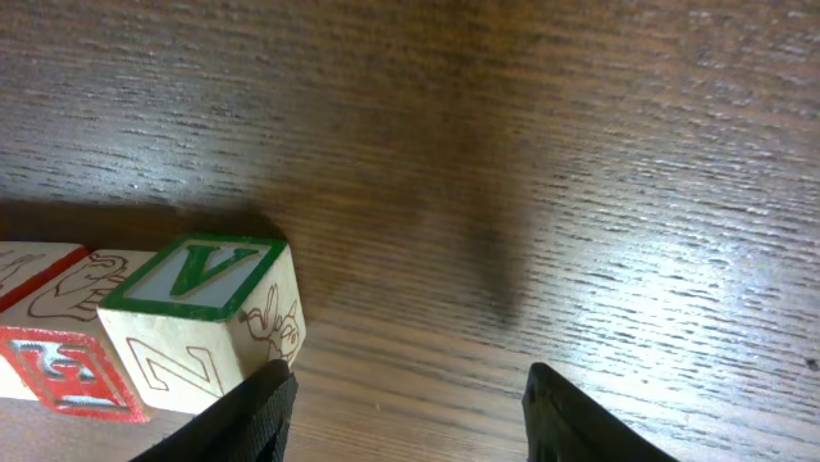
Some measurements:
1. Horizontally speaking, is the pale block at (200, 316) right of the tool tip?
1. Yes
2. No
2.
